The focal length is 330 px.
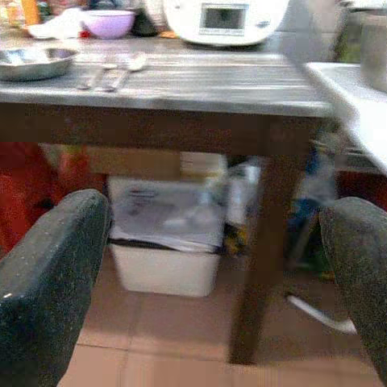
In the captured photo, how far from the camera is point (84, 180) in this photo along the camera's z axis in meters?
1.13

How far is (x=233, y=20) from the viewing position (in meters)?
0.75

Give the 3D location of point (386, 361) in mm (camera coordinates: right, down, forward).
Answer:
(42, 37, 73)

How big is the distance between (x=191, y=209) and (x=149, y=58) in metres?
0.46

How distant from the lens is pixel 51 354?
0.07 m

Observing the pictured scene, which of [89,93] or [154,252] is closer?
[89,93]

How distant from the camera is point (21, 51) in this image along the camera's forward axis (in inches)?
22.34

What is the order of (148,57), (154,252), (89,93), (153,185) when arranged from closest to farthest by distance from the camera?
(89,93)
(148,57)
(154,252)
(153,185)

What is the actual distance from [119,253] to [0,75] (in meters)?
0.59

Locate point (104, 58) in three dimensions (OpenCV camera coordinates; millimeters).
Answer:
(-181, -277, 657)

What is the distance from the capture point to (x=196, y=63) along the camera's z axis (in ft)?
2.08

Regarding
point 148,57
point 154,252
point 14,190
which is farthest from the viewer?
point 154,252

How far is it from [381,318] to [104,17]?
929 millimetres

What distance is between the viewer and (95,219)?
0.287 feet

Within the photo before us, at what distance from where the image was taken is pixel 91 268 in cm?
8.5

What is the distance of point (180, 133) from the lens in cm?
49.7

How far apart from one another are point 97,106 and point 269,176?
286mm

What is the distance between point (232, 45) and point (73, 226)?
2.578ft

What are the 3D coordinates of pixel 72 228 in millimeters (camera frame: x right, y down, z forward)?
(-28, 8, 74)

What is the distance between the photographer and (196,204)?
100.2cm

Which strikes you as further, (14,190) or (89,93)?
(14,190)

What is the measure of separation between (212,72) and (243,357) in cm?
69.7

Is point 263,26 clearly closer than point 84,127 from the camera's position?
No
